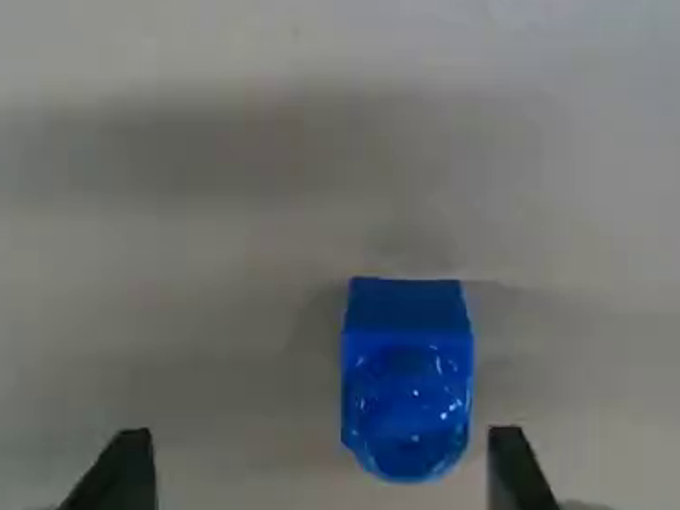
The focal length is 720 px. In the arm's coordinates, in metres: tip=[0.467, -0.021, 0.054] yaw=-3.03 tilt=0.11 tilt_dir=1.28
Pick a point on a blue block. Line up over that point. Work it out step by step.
Blue block: at (404, 378)
Spot straight below the gripper: (329, 427)
Offset right in the image ≈ 0.017 m
Offset up in the image ≈ 0.014 m
Image right, in the arm's axes = (cos(yaw), sin(yaw)) = (cos(-3.03), sin(-3.03)) = (-0.994, -0.111)
Image up, in the arm's axes = (-sin(yaw), cos(yaw)) = (0.111, -0.994)
Move = offset right × image right + offset up × image up = 0.017 × (-0.994, -0.111) + 0.014 × (0.111, -0.994) = (-0.015, -0.016) m
Goal = tip + move = (0.467, -0.021) + (-0.015, -0.016) = (0.452, -0.037) m
Distance to move = √((-0.015)² + (-0.016)²) = 0.022 m
Lined up already (within 0.02 m)? 0.022 ≥ 0.02, so no
